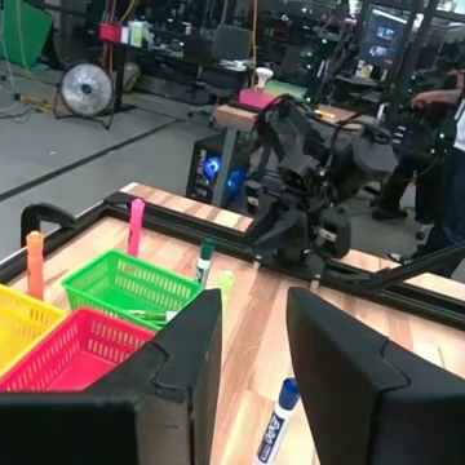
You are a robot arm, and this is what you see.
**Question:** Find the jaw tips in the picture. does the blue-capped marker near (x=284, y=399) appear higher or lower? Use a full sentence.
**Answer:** The blue-capped marker near (x=284, y=399) is lower in the picture.

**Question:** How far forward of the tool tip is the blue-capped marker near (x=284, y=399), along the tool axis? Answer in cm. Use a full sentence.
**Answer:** Depth-wise, along the approach, the blue-capped marker near (x=284, y=399) lies in front of the fingers by 18.9 cm.

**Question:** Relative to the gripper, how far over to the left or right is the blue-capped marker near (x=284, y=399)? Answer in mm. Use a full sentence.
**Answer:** Seen from the wrist camera, the blue-capped marker near (x=284, y=399) is offset from the fingertips by 44 mm right.

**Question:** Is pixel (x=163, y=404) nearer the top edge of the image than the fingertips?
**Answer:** No.

